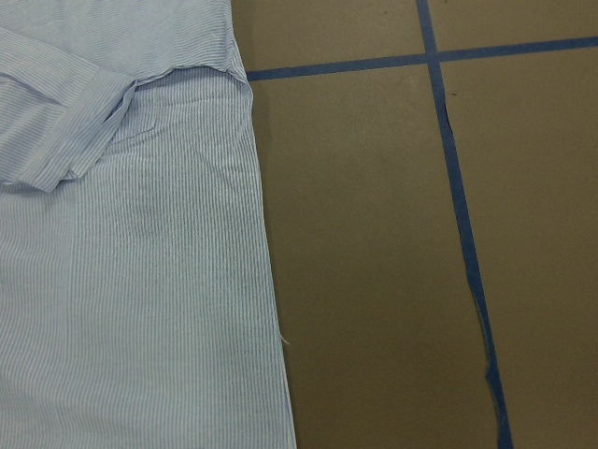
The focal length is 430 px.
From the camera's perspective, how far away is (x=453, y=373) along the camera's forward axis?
0.957 ft

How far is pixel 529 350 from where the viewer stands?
0.293 m

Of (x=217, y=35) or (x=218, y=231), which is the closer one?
(x=218, y=231)

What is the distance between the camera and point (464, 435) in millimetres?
280

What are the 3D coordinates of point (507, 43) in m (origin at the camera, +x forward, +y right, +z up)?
(0.365, 0.176, 0.152)

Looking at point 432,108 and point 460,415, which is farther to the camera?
point 432,108

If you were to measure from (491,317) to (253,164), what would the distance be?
0.683 ft

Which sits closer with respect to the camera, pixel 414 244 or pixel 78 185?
pixel 414 244

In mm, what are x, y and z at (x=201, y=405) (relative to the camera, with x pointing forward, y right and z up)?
(293, -67, -124)

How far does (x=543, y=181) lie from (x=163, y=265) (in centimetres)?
29.4

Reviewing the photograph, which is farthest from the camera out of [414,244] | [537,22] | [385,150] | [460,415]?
[537,22]

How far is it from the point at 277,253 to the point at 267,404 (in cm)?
10.4

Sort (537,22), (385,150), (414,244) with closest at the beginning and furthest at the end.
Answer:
(414,244)
(385,150)
(537,22)

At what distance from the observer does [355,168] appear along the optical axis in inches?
13.36

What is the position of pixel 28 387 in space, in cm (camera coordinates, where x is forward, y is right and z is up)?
(29.7, -18.7, -11.4)

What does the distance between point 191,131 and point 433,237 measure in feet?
0.688

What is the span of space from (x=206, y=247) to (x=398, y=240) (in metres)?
0.144

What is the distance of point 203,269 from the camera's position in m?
0.319

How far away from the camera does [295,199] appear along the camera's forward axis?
13.19 inches

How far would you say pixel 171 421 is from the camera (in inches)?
11.39

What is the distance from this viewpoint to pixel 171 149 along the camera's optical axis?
353mm

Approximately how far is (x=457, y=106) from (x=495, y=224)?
0.101 metres

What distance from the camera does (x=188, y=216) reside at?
1.096 ft
